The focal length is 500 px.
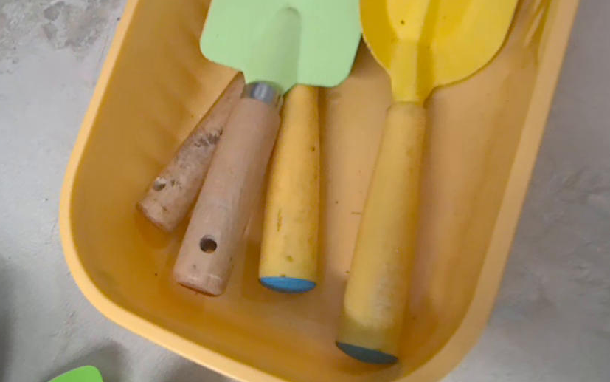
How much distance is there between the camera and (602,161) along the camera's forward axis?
228 mm

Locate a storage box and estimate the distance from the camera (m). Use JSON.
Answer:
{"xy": [161, 29], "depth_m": 0.229}

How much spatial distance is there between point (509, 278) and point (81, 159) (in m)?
0.185

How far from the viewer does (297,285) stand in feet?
0.692

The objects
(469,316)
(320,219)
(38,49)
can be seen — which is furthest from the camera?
(38,49)

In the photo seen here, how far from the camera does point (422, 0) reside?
0.797ft

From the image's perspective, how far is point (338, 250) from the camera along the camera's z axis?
0.764ft

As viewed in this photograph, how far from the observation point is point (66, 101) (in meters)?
0.293

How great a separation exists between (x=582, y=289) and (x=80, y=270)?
201mm

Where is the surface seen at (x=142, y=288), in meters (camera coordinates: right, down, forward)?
(-0.072, 0.040, 0.208)

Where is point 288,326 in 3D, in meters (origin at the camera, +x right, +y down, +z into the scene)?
(-0.009, 0.058, 0.223)

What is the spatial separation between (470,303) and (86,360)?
0.633ft

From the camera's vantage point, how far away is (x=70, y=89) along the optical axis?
0.965 feet

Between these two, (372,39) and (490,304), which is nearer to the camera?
(490,304)

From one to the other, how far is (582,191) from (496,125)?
0.139ft

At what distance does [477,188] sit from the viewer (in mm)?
228

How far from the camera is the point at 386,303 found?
19.9 centimetres

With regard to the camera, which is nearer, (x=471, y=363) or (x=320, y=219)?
(x=471, y=363)
